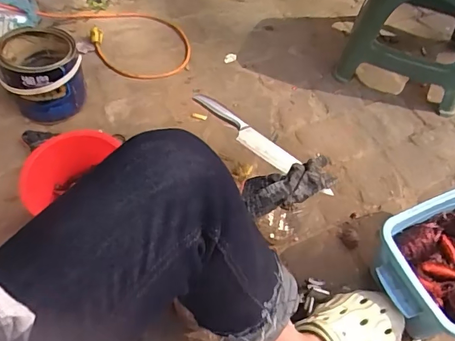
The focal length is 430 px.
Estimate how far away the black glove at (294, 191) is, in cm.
68.3
